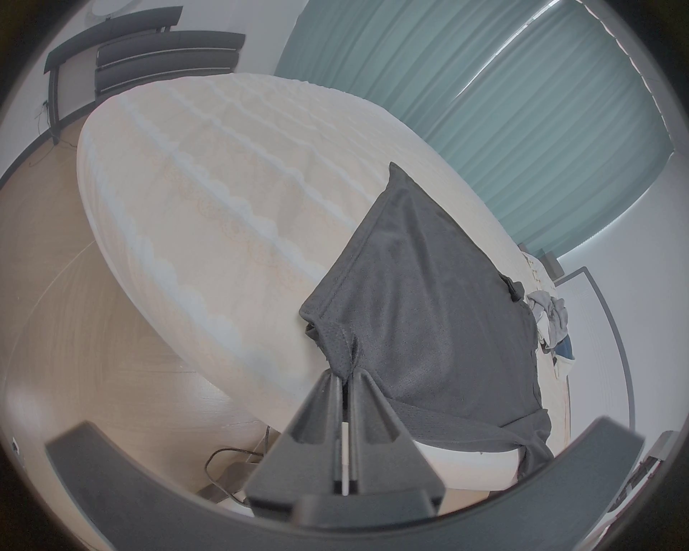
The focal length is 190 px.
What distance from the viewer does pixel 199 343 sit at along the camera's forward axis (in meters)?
0.096

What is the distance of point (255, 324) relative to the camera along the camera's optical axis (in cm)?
10.9

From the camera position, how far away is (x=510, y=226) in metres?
1.294

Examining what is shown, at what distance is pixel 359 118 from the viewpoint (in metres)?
0.456

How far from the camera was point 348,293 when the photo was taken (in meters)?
0.139

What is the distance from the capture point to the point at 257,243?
0.131 metres

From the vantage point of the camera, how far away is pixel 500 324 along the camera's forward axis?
0.873ft

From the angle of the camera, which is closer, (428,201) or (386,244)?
(386,244)

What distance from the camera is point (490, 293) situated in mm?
299

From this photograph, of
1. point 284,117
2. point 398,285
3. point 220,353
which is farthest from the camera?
point 284,117

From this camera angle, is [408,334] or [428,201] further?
[428,201]

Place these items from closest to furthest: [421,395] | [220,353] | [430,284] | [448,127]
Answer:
1. [220,353]
2. [421,395]
3. [430,284]
4. [448,127]

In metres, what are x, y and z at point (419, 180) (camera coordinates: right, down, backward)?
(0.186, -0.232, -0.405)

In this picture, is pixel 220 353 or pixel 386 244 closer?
pixel 220 353

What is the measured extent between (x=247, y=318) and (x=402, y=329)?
0.385 feet

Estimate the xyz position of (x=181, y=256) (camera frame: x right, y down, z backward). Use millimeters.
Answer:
(-109, -13, -101)

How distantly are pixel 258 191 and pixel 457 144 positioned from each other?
5.461ft

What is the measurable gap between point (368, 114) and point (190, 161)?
0.686 m

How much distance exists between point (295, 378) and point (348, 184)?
0.224m

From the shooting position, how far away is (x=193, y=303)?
0.319 ft

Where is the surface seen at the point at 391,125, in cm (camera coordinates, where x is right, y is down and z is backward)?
(21.2, -66.0, -66.4)

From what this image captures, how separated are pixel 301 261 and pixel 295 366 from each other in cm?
7.7

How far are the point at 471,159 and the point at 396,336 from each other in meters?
1.698
